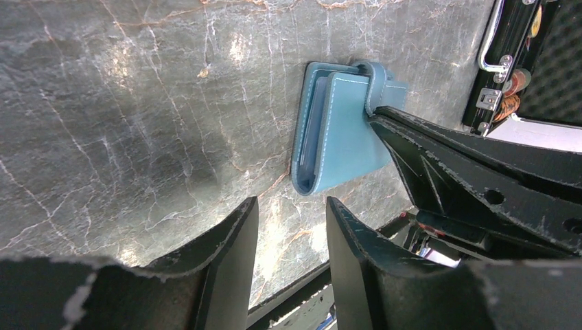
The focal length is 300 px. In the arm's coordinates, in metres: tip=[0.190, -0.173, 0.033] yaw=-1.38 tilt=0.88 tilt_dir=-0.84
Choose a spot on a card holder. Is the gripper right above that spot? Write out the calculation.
Card holder: at (340, 151)
Going straight down, the gripper lands at: (255, 182)
Gap right in the image ≈ 0.053 m
Gap up in the image ≈ 0.008 m
Image right, in the arm's axes = (cos(yaw), sin(yaw)) = (cos(-1.38), sin(-1.38)) = (0.190, -0.982)
Image up, in the arm's axes = (-sin(yaw), cos(yaw)) = (0.982, 0.190)
Move = gap right × image right + gap up × image up = 0.053 × (0.190, -0.982) + 0.008 × (0.982, 0.190) = (0.018, -0.051) m
New position = tip + move = (0.190, -0.173) + (0.018, -0.051) = (0.208, -0.224) m
Distance to move = √(0.018² + (-0.051)²) = 0.054 m
Lined up (within 0.02 m)? 0.054 ≥ 0.02, so no
